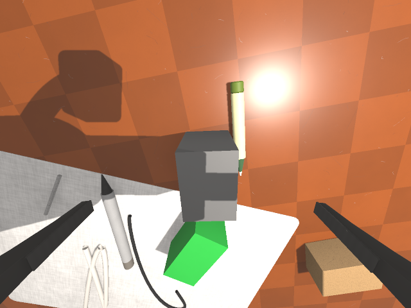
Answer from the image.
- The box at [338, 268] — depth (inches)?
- Approximately 7.2 inches.
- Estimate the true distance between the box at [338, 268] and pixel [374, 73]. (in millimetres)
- That's roughly 207 millimetres.
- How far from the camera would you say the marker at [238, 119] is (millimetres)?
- 148 millimetres or so.
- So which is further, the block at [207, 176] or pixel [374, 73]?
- That's pixel [374, 73].
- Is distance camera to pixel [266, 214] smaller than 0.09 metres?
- No
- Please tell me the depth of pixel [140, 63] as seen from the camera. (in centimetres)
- Roughly 14.2 centimetres from the viewpoint.
